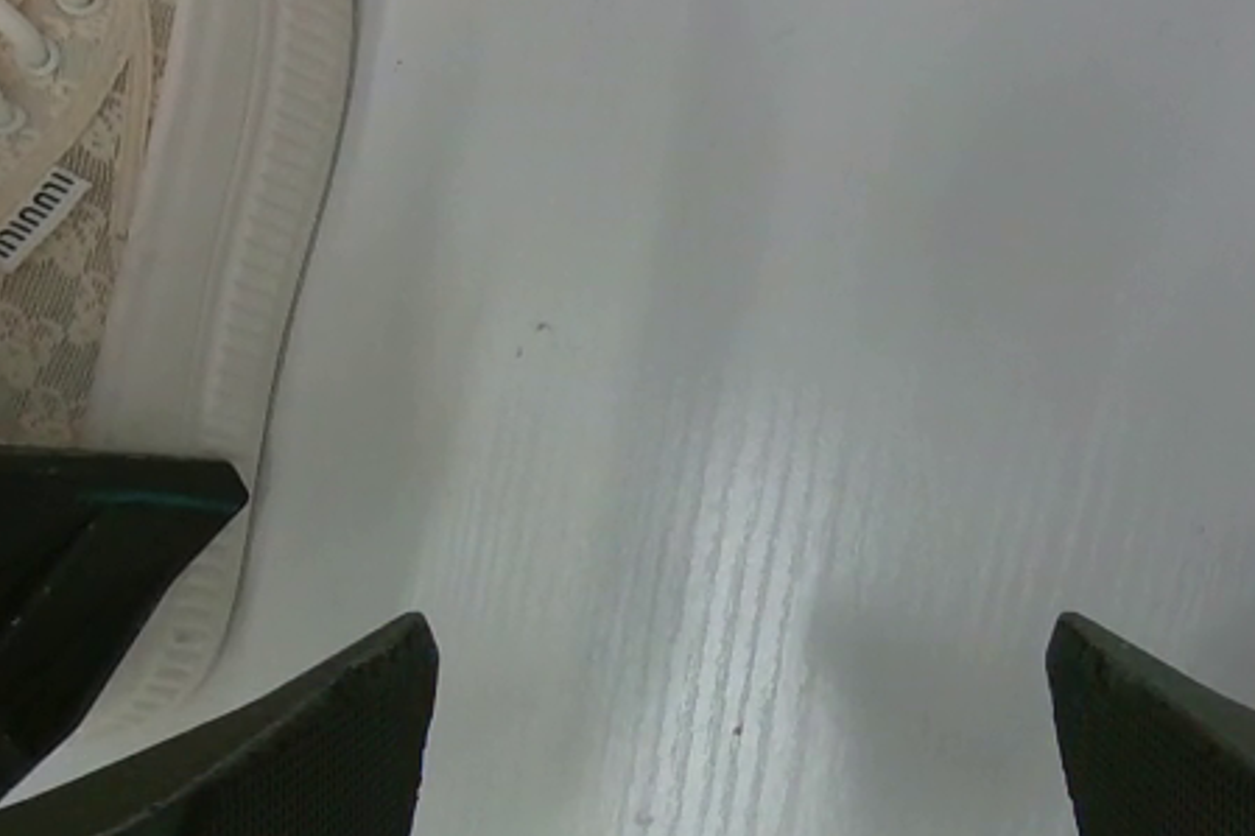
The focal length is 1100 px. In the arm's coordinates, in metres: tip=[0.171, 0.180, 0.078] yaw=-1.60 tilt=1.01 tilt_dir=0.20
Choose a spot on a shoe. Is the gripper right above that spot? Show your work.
Shoe: at (104, 37)
Going straight down, the gripper lands at: (859, 631)
Error right in the image ≈ -0.146 m
Error up in the image ≈ 0.122 m
Image right, in the arm's axes = (cos(yaw), sin(yaw)) = (cos(-1.60), sin(-1.60)) = (-0.029, -1.000)
Image up, in the arm's axes = (-sin(yaw), cos(yaw)) = (1.000, -0.029)
Move = error right * image right + error up * image up = -0.146 * (-0.029, -1.000) + 0.122 * (1.000, -0.029) = (0.126, 0.142) m
Goal = tip + move = (0.171, 0.180) + (0.126, 0.142) = (0.297, 0.322) m
Length of the move = sqrt(0.126^2 + 0.142^2) = 0.190 m
Lined up (within 0.02 m)? 0.190 >= 0.02, so no
